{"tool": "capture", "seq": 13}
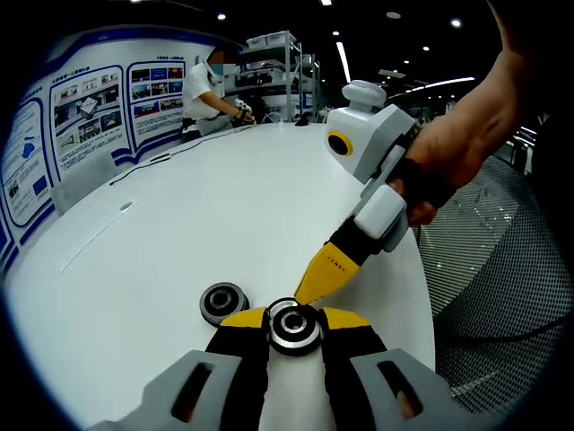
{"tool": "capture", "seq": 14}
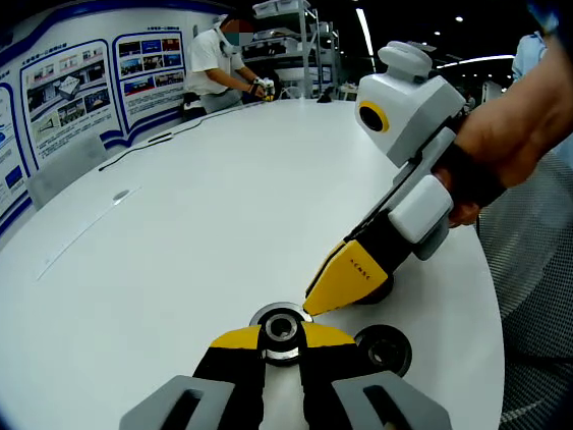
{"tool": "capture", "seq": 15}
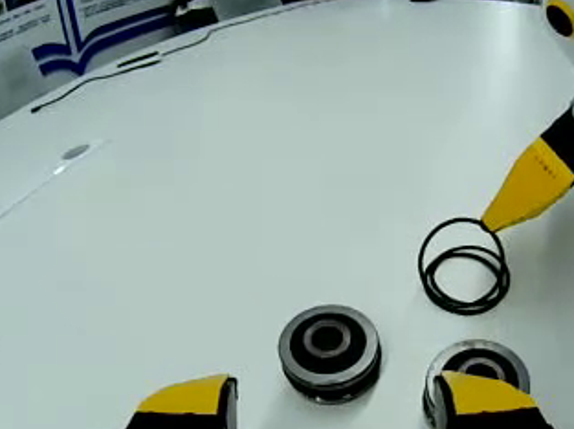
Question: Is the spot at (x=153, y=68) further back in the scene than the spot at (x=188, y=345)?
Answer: Yep.

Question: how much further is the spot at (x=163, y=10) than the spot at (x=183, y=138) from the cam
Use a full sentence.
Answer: Depth-wise, the spot at (x=163, y=10) exceeds the spot at (x=183, y=138) by 191 cm.

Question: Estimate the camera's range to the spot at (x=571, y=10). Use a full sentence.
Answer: In this image, the depth of the spot at (x=571, y=10) is roughly 15 cm.

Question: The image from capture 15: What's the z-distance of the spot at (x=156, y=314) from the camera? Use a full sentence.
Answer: Relative to the camera, the spot at (x=156, y=314) sits at a depth of 21 cm.

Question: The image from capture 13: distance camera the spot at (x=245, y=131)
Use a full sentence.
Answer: The z-distance from the camera to the spot at (x=245, y=131) is 117 cm.

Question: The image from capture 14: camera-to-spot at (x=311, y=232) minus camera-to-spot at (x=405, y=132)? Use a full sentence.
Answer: The front-to-back separation from the spot at (x=405, y=132) back to the spot at (x=311, y=232) is 10 cm.

